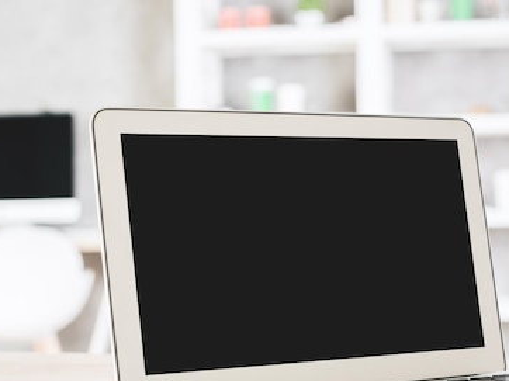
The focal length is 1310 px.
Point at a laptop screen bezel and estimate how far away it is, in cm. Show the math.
Location: (274, 373)
Edges: (103, 238), (494, 283)
Apparent span = √((494 − 103)² + (283 − 238)²) = 394 px
Actual span ≈ 28.2 cm
Depth = focal length × actual span / apparent span = 1310 × 28.2 / 394 = 93.8 cm
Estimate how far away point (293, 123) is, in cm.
100.0
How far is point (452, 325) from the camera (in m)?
1.012
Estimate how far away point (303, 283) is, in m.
0.962
